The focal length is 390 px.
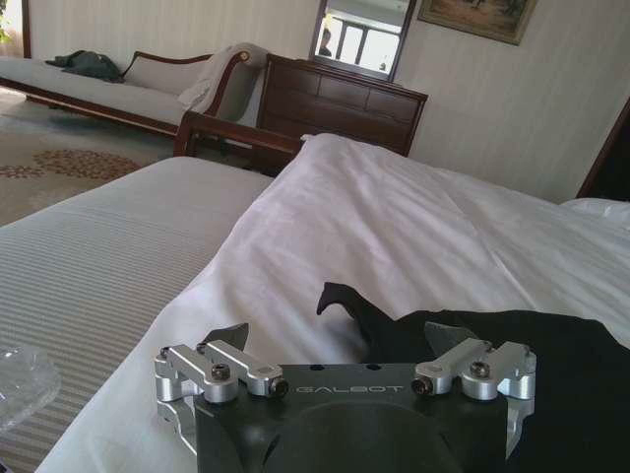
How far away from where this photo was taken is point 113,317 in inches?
21.53

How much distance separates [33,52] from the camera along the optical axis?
10.694ft

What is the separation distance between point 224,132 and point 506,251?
109.7 cm

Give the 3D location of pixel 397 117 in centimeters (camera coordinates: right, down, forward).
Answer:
(57.0, -89.7, 279.7)

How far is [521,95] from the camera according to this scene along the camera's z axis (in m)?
3.107

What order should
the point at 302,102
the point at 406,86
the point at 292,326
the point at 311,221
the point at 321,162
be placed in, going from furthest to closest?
the point at 406,86
the point at 302,102
the point at 321,162
the point at 311,221
the point at 292,326

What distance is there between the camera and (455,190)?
108.0 cm

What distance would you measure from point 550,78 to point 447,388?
12.057ft

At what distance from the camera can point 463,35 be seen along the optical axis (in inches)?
117.85

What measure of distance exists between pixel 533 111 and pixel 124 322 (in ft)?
11.480

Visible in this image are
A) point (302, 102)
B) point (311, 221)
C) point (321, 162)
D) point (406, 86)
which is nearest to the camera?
point (311, 221)

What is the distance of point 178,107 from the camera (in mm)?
2770

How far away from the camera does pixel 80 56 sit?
2.998 m

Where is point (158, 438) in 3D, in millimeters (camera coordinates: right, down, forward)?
(-85, 104, 204)

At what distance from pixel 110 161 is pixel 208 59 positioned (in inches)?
48.21

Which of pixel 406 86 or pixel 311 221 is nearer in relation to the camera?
pixel 311 221

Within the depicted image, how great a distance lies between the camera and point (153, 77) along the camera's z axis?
316.6 cm

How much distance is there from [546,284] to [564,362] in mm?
229

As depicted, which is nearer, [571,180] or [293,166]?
[293,166]

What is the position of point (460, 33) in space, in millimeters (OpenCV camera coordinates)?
(1099, -1619, 2986)

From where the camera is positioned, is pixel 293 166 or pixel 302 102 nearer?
pixel 293 166

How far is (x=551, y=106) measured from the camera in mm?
3116

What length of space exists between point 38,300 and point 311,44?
9.893 ft
